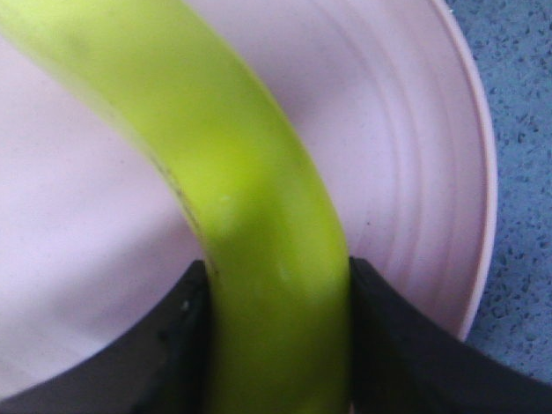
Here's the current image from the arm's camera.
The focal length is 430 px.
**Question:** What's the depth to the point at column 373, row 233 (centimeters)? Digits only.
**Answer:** 13.6

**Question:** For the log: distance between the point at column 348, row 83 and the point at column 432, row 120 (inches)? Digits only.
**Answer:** 1.2

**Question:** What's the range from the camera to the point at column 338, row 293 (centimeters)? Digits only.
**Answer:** 10.0

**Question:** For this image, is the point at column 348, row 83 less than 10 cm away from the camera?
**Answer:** No.

